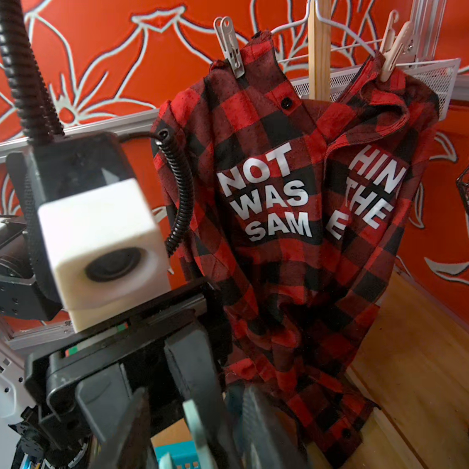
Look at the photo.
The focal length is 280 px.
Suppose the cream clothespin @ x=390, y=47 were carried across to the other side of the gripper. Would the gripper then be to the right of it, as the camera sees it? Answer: yes
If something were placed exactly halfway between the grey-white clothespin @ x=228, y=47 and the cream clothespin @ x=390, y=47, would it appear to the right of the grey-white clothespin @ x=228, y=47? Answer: yes
